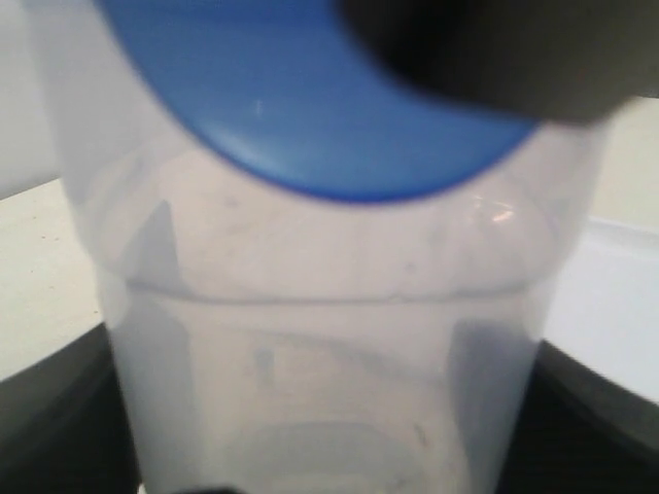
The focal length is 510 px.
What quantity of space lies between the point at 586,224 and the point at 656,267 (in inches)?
2.19

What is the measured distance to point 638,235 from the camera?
34.0 cm

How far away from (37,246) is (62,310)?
0.081m

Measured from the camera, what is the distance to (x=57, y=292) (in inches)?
10.84

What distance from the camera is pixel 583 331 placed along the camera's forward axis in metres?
0.250

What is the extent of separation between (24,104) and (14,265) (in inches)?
6.16

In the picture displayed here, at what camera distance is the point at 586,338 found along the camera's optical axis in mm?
246

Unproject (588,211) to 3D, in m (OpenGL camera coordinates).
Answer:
(0.187, 0.009, -0.366)

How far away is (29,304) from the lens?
26.6 cm

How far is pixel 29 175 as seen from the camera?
0.408 metres

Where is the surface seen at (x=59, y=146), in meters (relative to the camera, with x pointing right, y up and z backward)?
(-0.214, 0.062, -0.408)

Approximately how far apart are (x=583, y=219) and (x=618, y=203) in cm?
5.2

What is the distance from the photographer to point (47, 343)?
239 mm

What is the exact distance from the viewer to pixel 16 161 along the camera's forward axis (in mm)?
397

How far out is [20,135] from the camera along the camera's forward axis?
1.295 feet

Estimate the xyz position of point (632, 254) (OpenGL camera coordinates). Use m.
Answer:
(0.189, -0.019, -0.318)

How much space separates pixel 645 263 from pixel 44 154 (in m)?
0.442
